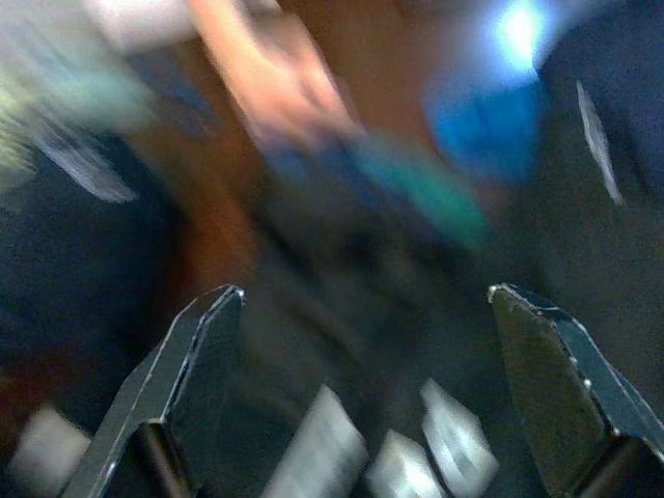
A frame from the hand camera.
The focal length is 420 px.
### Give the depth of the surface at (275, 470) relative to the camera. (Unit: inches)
approximately 9.5 in

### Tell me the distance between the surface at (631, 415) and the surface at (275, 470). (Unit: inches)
approximately 8.7 in

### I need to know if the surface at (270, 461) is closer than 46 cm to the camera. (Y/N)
Y

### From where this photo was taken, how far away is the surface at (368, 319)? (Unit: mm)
approximately 286 mm

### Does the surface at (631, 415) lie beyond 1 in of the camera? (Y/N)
Y

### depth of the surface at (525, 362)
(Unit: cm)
approximately 9.1 cm

